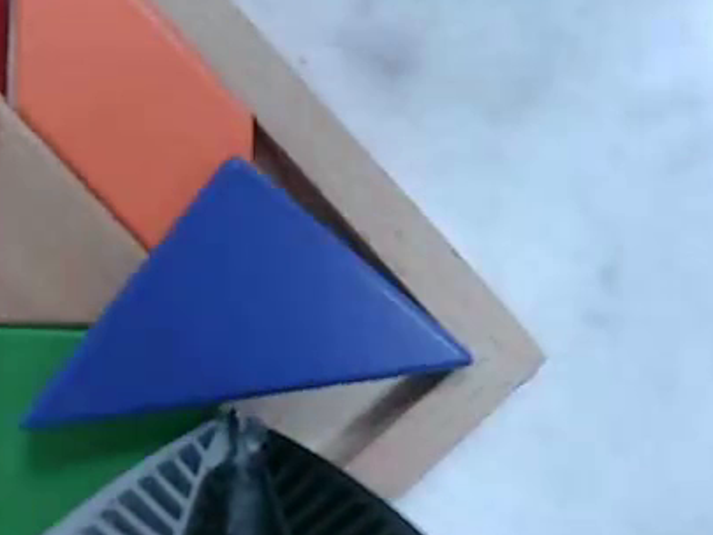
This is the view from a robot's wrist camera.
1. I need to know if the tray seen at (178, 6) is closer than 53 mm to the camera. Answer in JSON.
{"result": false}
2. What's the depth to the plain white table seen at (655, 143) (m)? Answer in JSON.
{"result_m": 0.128}
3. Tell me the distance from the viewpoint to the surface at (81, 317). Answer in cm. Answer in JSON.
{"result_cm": 10.6}
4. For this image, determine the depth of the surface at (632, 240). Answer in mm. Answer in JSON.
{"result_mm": 129}
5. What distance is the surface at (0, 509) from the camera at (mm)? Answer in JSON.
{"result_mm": 104}
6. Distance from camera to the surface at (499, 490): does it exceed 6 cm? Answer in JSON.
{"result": true}
